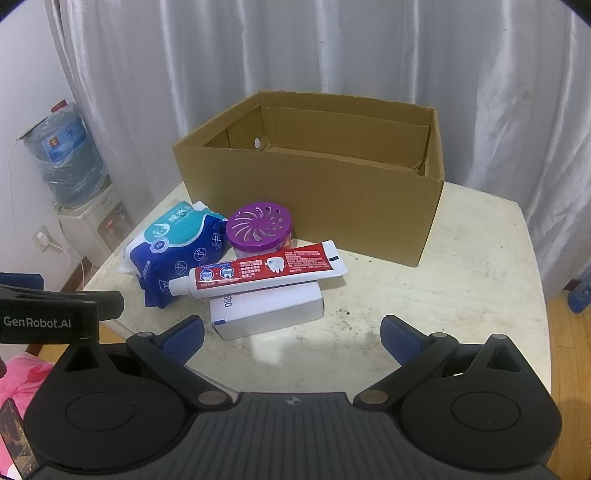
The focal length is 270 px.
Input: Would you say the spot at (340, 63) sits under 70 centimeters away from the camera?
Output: yes
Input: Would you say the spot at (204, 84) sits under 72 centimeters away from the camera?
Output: yes
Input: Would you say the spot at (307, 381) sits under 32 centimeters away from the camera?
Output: yes
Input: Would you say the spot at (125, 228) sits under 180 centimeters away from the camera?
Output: yes
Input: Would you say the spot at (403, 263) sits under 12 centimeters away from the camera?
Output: no
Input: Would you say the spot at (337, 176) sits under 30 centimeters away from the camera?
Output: yes
